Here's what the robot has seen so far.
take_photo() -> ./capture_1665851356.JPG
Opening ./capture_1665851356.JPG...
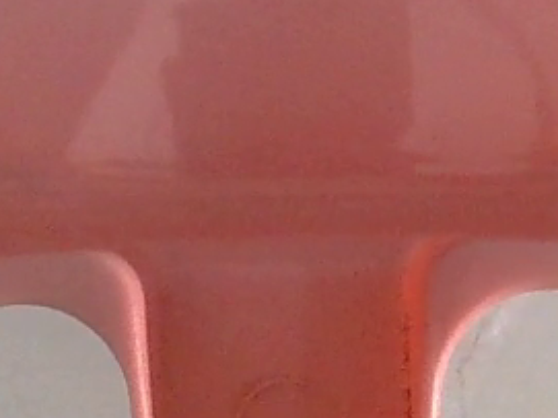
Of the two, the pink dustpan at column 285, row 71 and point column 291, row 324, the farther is the pink dustpan at column 285, row 71.
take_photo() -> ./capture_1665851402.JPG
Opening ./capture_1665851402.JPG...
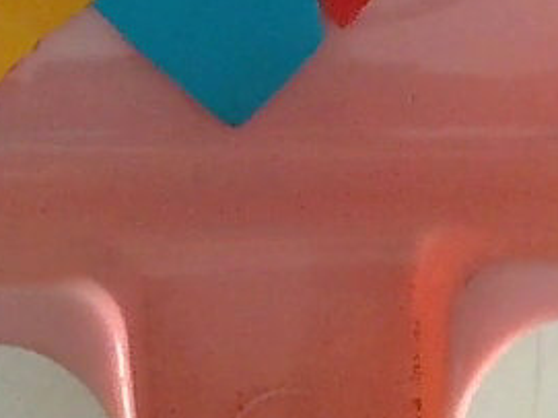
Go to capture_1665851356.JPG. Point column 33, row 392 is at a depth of 13 centimetres.
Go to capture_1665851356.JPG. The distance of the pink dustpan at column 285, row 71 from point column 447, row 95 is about 2 centimetres.
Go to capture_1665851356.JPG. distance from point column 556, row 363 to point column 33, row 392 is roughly 9 centimetres
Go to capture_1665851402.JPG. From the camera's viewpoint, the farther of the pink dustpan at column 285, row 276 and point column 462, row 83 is point column 462, row 83.
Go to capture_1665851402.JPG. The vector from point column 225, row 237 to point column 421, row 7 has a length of 4 centimetres.
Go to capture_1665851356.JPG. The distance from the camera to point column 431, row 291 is 6 centimetres.
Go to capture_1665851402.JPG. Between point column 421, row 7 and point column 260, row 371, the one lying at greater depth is point column 421, row 7.
